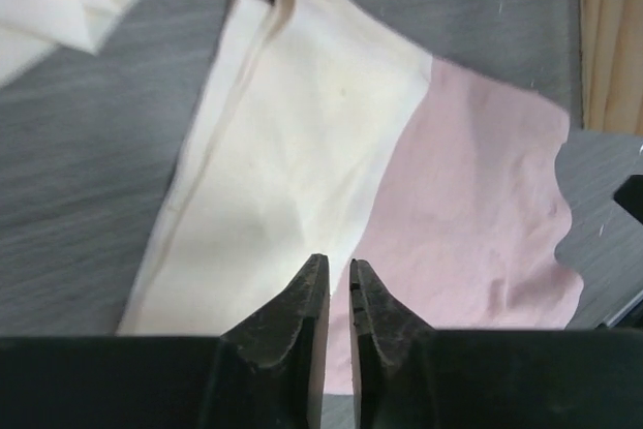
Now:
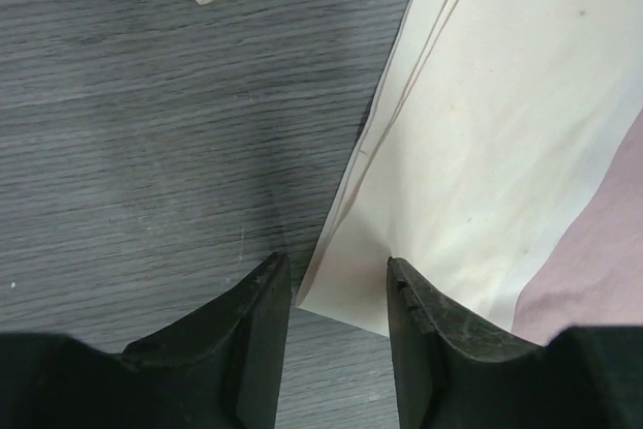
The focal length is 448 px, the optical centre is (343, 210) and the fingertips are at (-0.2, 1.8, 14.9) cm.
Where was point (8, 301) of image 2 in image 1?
out of view
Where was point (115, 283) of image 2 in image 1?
out of view
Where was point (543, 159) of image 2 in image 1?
[326, 205]
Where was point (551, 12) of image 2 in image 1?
[321, 89]
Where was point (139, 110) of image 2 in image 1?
out of view
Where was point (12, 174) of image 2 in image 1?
out of view
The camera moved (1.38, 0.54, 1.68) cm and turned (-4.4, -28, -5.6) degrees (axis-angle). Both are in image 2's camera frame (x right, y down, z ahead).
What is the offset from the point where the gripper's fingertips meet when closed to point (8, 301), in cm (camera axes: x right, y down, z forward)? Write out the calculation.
Match in image 1: out of view, so can't triangulate
Estimated depth ≈ 14.5 cm
Right of the camera ≈ -11.0 cm
Down from the camera ≈ 3.0 cm
Offset = (right, down, depth) - fingertips = (-11.0, 3.0, 14.5) - (-0.2, 1.8, 14.9) = (-10.8, 1.2, -0.4) cm
Would the fingertips close on that exact spot? no
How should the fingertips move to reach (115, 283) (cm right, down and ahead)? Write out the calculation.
Match in image 1: out of view, so can't triangulate
Estimated depth ≈ 14.7 cm
Right of the camera = (x - centre x) × depth / focal length = (115 - 343) × 14.7 / 448 = -7.5 cm
Down from the camera = (y - centre y) × depth / focal length = (283 - 210) × 14.7 / 448 = 2.4 cm
Offset = (right, down, depth) - fingertips = (-7.5, 2.4, 14.7) - (-0.2, 1.8, 14.9) = (-7.3, 0.6, -0.2) cm
Would the fingertips close on that exact spot? no
